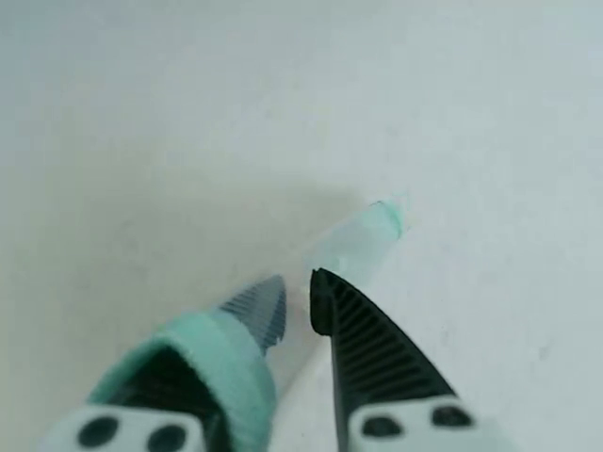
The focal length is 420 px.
the spot at (350, 395) observed depth (inches): 3.5
distance from camera to the spot at (98, 363) (inches): 11.3
the spot at (542, 185) depth estimate (inches): 11.3
Distance (the spot at (542, 185), the spot at (98, 61)) (inches): 12.9
3D distance between the spot at (206, 35) and the spot at (485, 359) (inches): 11.7
the spot at (485, 359) depth (from camera) (inches): 10.9
